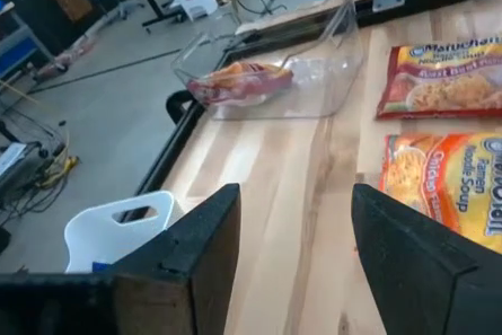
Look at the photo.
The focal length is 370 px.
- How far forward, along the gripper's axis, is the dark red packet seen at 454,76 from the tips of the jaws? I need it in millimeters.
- 292 millimeters or so.
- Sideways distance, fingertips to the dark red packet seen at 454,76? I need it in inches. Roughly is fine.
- Just about 8 inches to the right.
